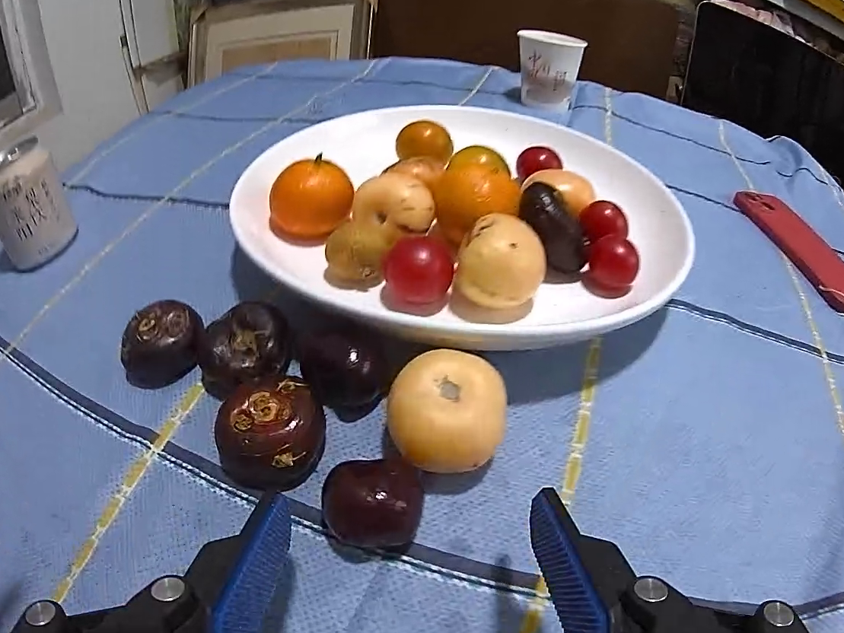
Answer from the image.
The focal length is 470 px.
Between the white plate near (x=555, y=303) and the dark fruit near (x=369, y=499), how far is it? Use cm. 13.0 cm
Can you estimate how wide the dark fruit near (x=369, y=499) actually is? Use cm. 3.1 cm
